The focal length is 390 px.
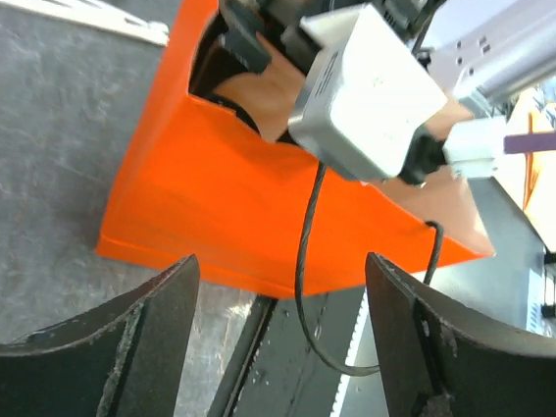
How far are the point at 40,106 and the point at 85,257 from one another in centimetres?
16.0

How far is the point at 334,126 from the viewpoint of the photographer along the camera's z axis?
125 mm

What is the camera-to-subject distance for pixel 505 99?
809mm

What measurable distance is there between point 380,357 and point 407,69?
0.331 feet

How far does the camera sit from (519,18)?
15.82 inches

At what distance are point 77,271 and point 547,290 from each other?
803 millimetres

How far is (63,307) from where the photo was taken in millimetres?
348

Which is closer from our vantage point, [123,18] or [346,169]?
[346,169]

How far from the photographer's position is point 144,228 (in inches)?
11.72

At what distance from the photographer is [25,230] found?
13.84 inches

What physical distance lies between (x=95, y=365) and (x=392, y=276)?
8.4 centimetres

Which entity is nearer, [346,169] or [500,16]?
[346,169]

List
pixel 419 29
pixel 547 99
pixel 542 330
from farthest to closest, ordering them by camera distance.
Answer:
pixel 547 99 → pixel 542 330 → pixel 419 29

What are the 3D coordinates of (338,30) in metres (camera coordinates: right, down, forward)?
(0.022, -0.065, 0.141)

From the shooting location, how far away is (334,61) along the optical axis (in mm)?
133

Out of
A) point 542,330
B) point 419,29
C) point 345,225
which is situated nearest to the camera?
point 419,29

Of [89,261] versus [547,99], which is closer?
[89,261]

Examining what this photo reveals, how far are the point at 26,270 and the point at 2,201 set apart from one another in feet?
0.219

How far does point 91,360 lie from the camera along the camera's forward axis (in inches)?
2.72

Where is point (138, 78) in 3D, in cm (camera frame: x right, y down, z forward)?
(-16.1, -15.0, 44.8)

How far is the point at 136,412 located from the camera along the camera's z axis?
89 mm

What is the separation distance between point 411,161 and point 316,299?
0.352 m

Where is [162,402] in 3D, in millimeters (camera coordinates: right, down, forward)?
(-32, 54, 106)
